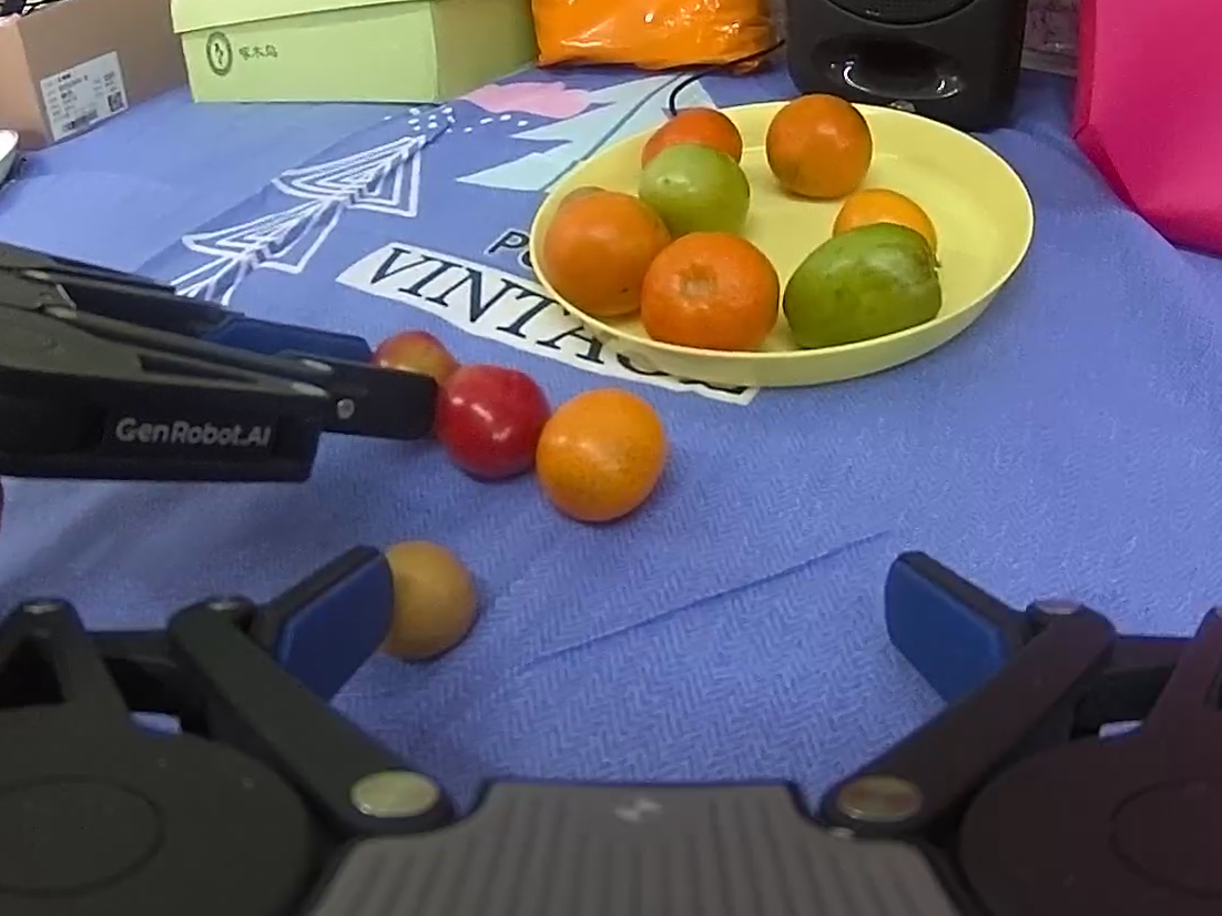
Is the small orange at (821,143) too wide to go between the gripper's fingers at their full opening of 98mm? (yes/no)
no

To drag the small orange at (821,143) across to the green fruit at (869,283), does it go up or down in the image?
down

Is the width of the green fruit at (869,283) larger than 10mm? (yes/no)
yes

